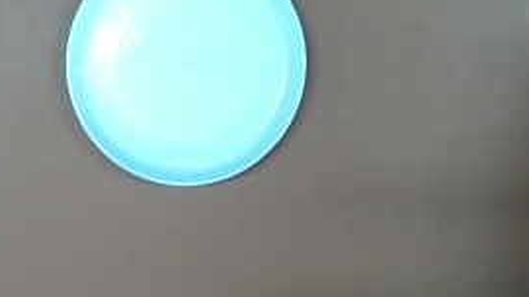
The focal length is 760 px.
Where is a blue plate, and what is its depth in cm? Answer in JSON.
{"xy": [186, 49], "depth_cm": 58.9}
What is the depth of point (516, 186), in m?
0.605
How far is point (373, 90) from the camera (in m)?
0.596
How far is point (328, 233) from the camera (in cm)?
62.0
